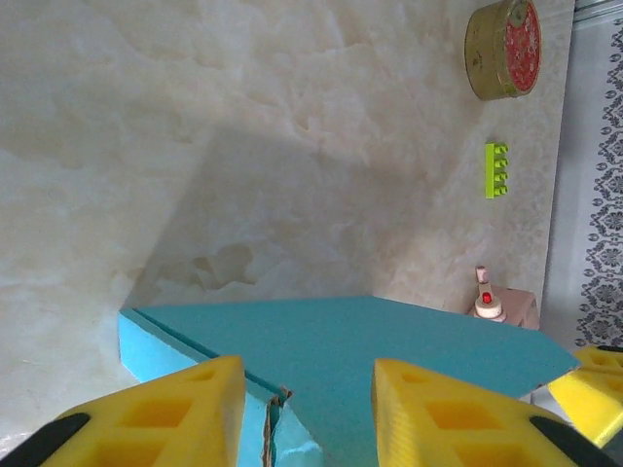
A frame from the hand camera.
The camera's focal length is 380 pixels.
Should the red lid @ [522, 34] go left or right if it is to be horizontally centred in this photo? Return JSON.

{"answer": "left"}

are the fingers sitting to the left of the red-lidded tin @ [502, 36]? Return JSON.

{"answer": true}

